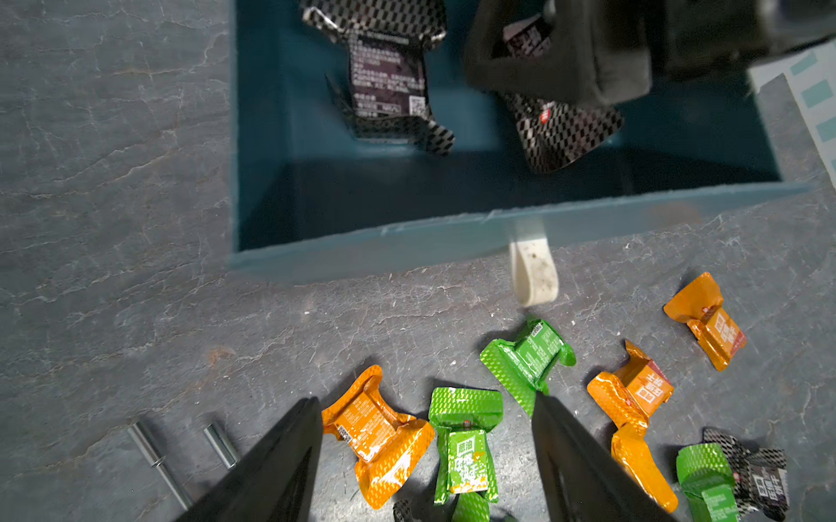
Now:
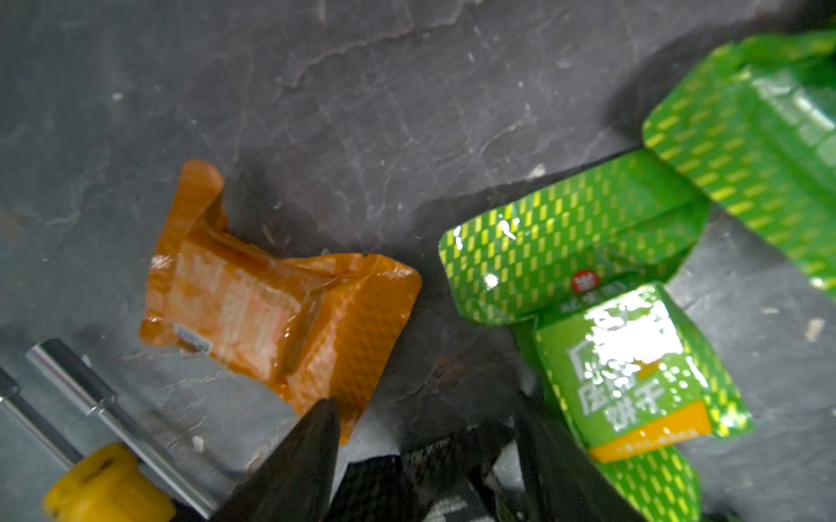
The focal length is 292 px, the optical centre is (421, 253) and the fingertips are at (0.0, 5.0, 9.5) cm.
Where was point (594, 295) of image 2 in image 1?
[468, 429]
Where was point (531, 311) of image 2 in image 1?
[450, 426]
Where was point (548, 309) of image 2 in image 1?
[454, 428]
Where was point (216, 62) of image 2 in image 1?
[353, 310]
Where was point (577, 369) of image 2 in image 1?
[457, 451]
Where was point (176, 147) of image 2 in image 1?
[325, 335]
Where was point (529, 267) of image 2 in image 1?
[452, 412]
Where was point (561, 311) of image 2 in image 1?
[458, 429]
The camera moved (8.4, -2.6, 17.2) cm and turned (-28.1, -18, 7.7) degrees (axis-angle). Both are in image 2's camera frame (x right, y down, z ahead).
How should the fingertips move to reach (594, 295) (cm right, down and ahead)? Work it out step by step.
In image 1: (468, 429)
Lens distortion: small, but non-square pixels can throw off triangulation
Estimated depth ≈ 7.6 cm
Right of the camera = (x - centre x) · depth / focal length = (594 - 421) · 7.6 / 292 = 4.5 cm
Down from the camera = (y - centre y) · depth / focal length = (295 - 253) · 7.6 / 292 = 1.1 cm
From the fingertips = (right, down, depth) - fingertips = (4.5, 1.1, 7.6) - (0.0, 5.0, 9.5) = (4.5, -3.9, -1.9) cm
Would closing now pinch that exact spot? no
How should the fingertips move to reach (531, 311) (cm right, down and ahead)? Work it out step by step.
In image 1: (450, 426)
Lens distortion: small, but non-square pixels can throw off triangulation
Estimated depth ≈ 8.1 cm
Right of the camera = (x - centre x) · depth / focal length = (531 - 421) · 8.1 / 292 = 3.1 cm
Down from the camera = (y - centre y) · depth / focal length = (311 - 253) · 8.1 / 292 = 1.6 cm
From the fingertips = (right, down, depth) - fingertips = (3.1, 1.6, 8.1) - (0.0, 5.0, 9.5) = (3.1, -3.4, -1.4) cm
Would closing now pinch that exact spot? no
